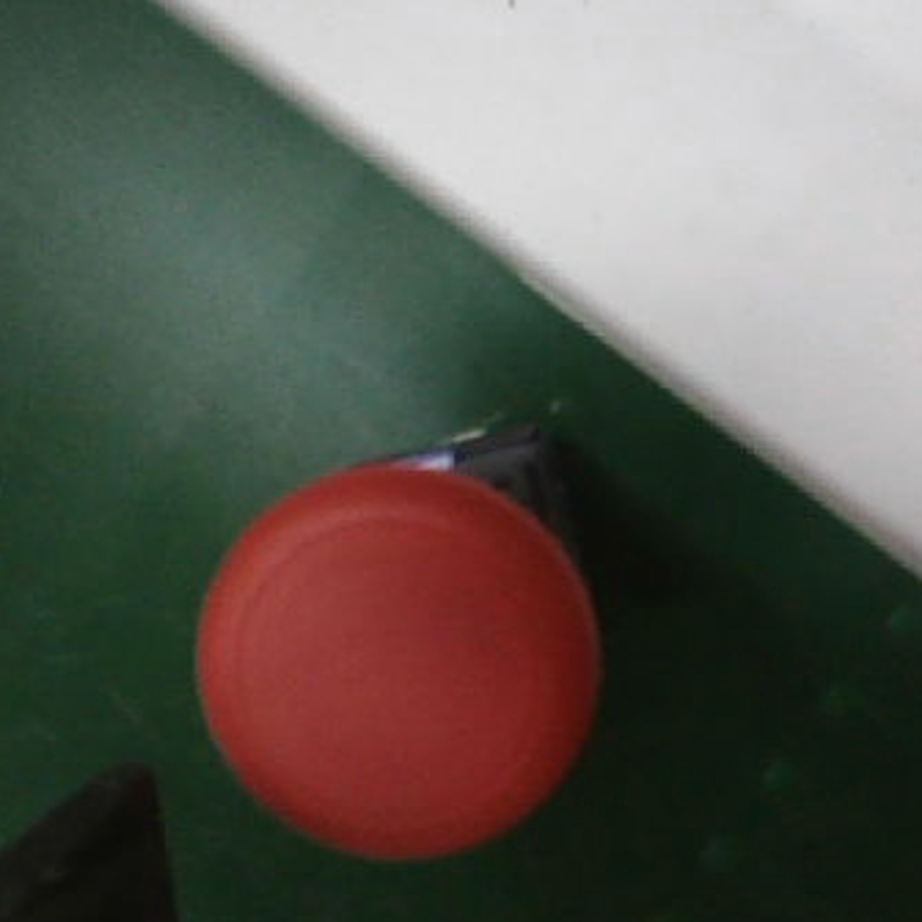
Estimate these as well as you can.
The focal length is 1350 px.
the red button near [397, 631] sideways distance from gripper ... 1.9 cm left
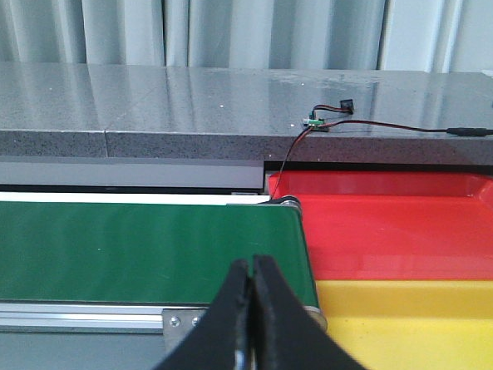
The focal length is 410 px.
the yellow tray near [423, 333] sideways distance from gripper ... 14.5 cm right
